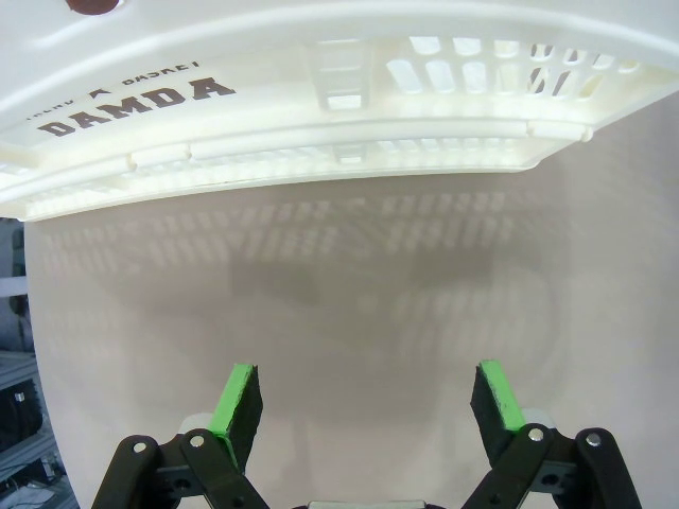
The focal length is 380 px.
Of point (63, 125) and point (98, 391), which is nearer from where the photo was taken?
point (63, 125)

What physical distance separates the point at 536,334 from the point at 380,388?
105 millimetres

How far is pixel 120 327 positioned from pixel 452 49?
255 mm

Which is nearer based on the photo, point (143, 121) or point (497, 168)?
point (143, 121)

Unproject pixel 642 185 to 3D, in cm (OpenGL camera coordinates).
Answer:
(21.8, 5.5, -21.1)

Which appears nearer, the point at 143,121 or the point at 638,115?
the point at 143,121

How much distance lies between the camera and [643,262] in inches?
8.37

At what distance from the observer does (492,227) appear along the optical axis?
0.219 m

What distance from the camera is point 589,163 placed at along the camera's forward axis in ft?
0.702

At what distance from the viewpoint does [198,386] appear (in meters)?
0.232

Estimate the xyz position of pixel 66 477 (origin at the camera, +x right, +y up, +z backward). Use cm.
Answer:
(-101.1, -80.5, -100.1)

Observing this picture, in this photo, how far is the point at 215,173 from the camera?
0.657 ft

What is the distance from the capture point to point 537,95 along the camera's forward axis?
112 millimetres

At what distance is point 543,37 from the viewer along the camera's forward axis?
63mm

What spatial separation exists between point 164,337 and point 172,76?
0.611 ft

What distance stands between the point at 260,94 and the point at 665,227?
0.939 feet

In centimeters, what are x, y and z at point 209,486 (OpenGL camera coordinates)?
(-3.0, -5.2, -7.5)

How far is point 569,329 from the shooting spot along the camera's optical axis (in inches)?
8.55

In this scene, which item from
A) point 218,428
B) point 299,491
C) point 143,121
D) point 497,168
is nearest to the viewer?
point 218,428

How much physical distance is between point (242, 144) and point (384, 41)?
0.074 metres

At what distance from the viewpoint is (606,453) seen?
0.071 meters

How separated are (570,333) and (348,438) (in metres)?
0.159

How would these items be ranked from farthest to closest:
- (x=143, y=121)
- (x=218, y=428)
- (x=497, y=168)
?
(x=497, y=168) > (x=143, y=121) > (x=218, y=428)
